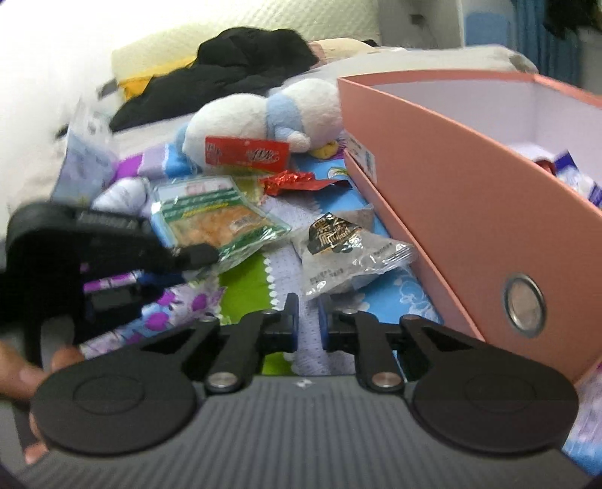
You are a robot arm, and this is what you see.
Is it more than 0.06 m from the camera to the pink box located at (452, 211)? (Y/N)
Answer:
Y
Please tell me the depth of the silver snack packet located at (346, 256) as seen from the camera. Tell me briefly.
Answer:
About 0.175 m.
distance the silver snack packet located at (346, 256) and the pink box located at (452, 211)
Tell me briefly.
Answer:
Looks like 0.073 m.
